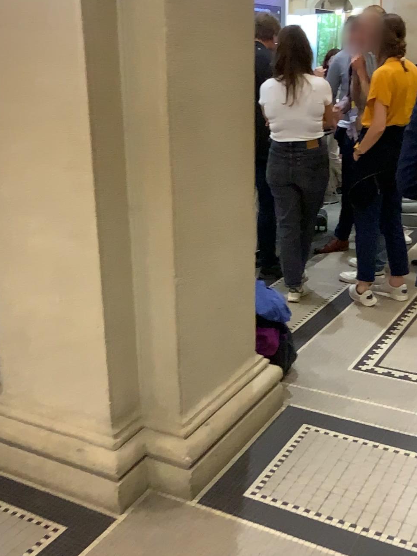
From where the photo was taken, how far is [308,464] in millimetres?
2671

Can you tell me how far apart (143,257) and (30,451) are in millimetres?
862

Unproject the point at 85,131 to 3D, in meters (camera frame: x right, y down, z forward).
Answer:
(-0.39, -0.46, 2.14)

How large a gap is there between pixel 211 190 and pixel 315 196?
1.99 m

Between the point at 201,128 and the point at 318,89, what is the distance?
1.90m

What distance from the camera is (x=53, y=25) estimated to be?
211 cm

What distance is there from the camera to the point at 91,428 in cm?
247

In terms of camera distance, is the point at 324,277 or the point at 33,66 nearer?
the point at 33,66

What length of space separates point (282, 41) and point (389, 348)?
187 cm

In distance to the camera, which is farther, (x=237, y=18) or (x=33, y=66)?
(x=237, y=18)

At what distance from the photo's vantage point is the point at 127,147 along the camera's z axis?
232 centimetres

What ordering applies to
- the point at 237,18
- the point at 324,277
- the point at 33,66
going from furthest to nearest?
1. the point at 324,277
2. the point at 237,18
3. the point at 33,66

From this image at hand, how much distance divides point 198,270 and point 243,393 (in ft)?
2.10

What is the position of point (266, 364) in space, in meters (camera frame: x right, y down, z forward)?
(0.26, 0.39, 3.16)

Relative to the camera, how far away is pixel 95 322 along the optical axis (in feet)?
7.67

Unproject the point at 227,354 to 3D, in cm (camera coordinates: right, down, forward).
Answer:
(8, 31, 283)

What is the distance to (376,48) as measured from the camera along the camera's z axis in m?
4.05

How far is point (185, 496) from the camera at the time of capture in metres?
2.46

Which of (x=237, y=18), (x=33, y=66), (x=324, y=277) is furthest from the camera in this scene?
(x=324, y=277)

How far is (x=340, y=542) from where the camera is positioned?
7.38 ft

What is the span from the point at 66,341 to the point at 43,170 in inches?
24.1

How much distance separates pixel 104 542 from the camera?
2.26 m
